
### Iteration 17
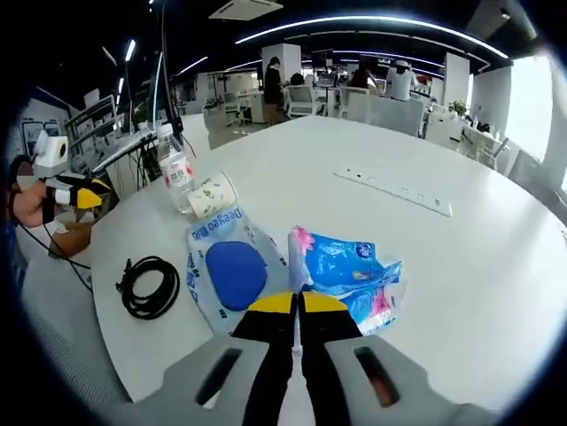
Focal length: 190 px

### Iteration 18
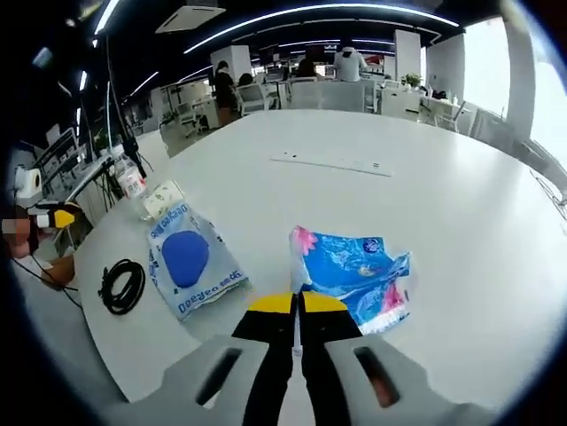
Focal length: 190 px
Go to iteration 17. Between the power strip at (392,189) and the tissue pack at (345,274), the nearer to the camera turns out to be the tissue pack.
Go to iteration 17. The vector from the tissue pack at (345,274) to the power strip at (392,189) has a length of 31 centimeters.
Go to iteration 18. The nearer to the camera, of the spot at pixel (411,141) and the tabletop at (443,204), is the tabletop at (443,204).
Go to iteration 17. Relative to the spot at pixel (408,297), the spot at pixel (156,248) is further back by 8 centimeters.
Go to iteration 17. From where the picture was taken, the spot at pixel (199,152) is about 183 centimeters away.
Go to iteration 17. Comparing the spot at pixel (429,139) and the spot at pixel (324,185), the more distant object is the spot at pixel (429,139).
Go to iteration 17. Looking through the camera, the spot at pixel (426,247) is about 24 centimeters away.
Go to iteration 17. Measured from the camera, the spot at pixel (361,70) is 223 centimeters away.
